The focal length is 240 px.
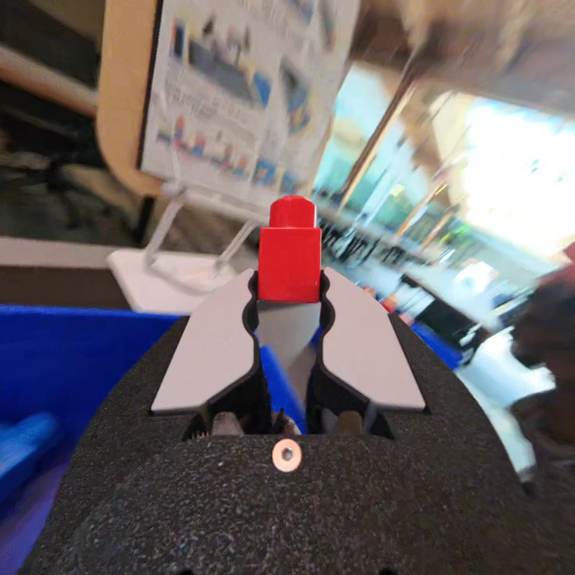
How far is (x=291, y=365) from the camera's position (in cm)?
38.4

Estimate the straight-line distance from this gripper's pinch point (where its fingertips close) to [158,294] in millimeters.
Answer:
290

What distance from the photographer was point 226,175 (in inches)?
12.80

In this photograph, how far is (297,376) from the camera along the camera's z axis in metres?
0.373

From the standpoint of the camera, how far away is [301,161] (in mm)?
419

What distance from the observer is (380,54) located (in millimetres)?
4125

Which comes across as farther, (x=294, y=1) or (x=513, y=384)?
(x=513, y=384)

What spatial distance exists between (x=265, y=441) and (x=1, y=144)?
6.939 ft

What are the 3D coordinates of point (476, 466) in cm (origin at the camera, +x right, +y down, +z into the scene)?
(4.0, 3.8, 5.1)

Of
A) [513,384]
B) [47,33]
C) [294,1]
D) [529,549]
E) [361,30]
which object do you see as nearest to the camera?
[529,549]

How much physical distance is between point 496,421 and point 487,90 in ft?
14.920

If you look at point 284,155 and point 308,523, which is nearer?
point 308,523

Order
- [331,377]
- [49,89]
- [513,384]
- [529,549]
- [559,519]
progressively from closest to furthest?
[529,549]
[331,377]
[559,519]
[49,89]
[513,384]

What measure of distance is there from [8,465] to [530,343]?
403 mm

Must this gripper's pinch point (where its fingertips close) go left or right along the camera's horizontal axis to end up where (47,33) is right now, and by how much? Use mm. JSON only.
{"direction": "left", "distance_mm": 1373}

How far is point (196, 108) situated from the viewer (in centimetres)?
26.9

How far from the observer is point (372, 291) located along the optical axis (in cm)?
231.5

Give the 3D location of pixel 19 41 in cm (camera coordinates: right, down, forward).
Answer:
(-147.2, -135.2, 132.4)

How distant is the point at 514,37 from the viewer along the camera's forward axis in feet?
9.060

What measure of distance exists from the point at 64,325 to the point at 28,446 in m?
0.074

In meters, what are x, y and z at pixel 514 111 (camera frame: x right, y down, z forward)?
(3.044, -2.364, 3.241)

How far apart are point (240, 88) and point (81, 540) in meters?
0.381

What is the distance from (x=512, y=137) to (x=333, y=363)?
6.338 meters

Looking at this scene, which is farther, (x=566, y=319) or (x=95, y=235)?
(x=95, y=235)

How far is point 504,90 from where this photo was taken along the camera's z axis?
10.503 ft

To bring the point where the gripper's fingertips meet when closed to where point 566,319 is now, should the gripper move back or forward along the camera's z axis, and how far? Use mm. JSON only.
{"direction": "forward", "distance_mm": 62}

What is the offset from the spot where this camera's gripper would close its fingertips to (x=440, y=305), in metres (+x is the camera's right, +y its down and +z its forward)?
(1.068, 0.137, 1.535)
